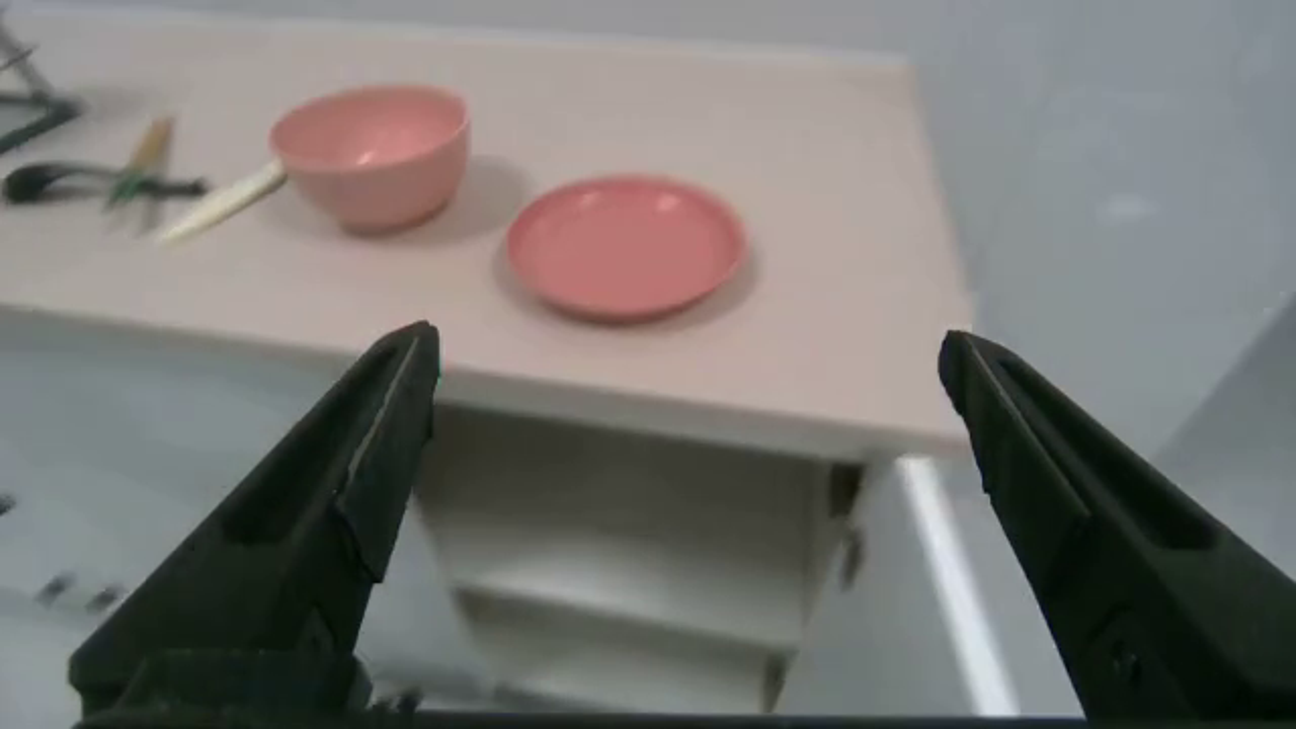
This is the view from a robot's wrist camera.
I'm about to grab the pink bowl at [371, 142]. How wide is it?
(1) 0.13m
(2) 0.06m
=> (1)
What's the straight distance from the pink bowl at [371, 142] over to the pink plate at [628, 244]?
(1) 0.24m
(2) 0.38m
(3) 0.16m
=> (1)
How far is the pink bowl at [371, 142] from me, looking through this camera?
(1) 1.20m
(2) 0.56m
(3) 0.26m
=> (2)
